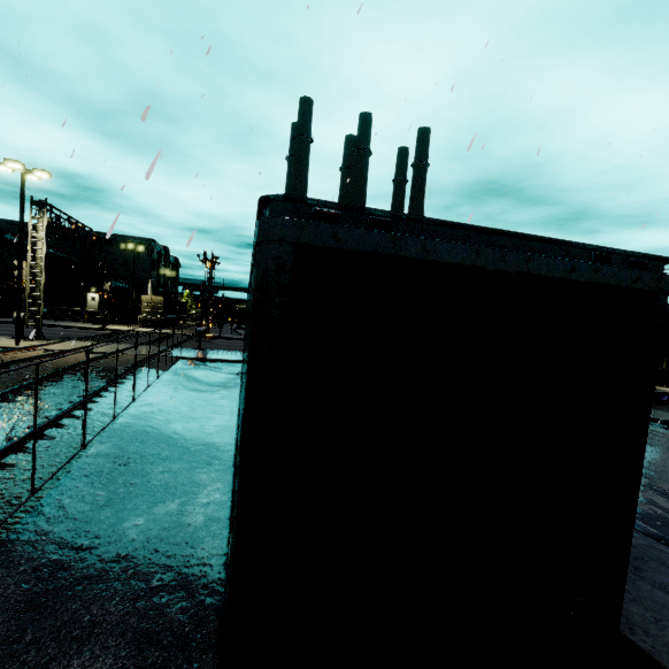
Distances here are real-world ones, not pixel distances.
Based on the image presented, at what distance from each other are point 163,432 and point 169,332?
1380 inches

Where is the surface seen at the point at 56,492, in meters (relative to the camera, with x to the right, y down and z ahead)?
(-4.63, 2.63, 5.97)

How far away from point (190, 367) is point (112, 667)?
17.2m

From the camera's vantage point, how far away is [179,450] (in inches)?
347

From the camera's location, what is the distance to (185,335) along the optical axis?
4165 centimetres

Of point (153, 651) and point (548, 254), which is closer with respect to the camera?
point (548, 254)

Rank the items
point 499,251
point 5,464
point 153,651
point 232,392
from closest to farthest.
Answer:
1. point 499,251
2. point 153,651
3. point 5,464
4. point 232,392

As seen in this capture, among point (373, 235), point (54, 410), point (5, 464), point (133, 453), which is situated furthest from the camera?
point (54, 410)

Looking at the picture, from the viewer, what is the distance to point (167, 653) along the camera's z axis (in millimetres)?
3573

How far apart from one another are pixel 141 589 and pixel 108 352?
66.4 feet

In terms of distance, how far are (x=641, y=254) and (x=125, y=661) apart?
5.49 meters

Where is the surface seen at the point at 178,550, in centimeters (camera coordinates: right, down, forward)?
(-224, 310, 516)

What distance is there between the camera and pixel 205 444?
9.38 meters

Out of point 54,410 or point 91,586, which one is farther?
point 54,410

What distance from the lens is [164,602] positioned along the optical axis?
4.19 m

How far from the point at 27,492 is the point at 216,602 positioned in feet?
12.2

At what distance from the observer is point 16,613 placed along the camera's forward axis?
3818 mm

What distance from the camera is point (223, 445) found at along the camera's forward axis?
9429 millimetres

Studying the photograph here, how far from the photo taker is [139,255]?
233 ft

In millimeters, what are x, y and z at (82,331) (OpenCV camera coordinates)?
(-25052, -285, 36000)

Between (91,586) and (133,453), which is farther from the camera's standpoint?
(133,453)

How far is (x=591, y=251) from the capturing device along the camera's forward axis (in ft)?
7.52

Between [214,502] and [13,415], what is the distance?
20.4 ft
